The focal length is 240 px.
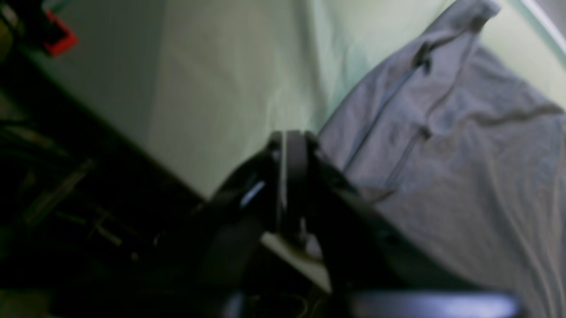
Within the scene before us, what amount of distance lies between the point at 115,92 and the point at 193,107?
0.241ft

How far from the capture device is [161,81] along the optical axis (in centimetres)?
24.6

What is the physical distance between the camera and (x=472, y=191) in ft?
0.991

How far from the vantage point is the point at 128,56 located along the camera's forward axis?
245mm

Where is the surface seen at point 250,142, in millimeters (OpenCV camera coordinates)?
(-38, -20, 250)

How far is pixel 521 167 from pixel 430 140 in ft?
0.504

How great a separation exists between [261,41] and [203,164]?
164 millimetres

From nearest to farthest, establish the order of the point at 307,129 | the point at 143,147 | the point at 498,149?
1. the point at 143,147
2. the point at 307,129
3. the point at 498,149

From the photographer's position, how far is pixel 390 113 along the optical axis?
0.971 ft

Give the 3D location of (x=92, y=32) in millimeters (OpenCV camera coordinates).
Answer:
(-201, -132, 243)

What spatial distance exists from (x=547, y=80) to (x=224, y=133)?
0.532 m

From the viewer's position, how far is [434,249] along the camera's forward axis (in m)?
0.268

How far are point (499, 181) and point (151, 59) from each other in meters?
0.451

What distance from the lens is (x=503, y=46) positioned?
0.389m

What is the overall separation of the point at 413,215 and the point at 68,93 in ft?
1.225

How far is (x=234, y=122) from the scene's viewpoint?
0.252 meters

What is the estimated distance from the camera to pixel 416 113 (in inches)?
12.14

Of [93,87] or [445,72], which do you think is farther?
[445,72]

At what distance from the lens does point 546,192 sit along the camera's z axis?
1.100 feet

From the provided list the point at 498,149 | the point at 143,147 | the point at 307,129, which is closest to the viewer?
the point at 143,147

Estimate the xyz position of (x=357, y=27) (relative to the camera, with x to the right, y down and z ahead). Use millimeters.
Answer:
(96, -184, 328)

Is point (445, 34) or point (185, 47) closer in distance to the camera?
point (185, 47)
